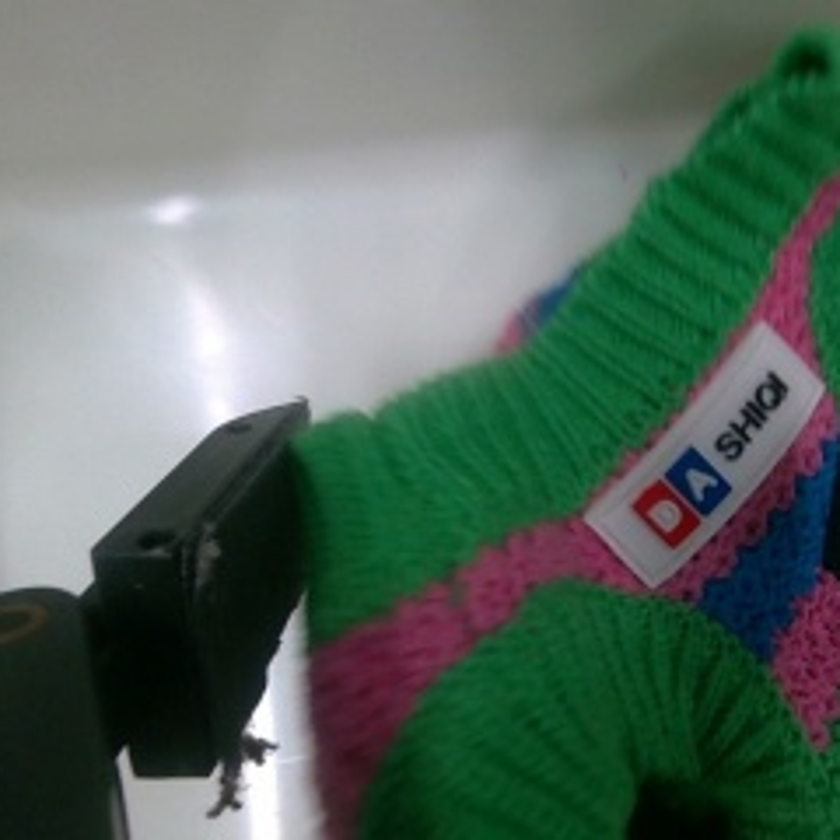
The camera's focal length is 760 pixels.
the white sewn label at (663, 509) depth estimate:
9.1 centimeters
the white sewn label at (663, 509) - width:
1.3 centimeters
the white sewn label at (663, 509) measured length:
3.3 centimeters
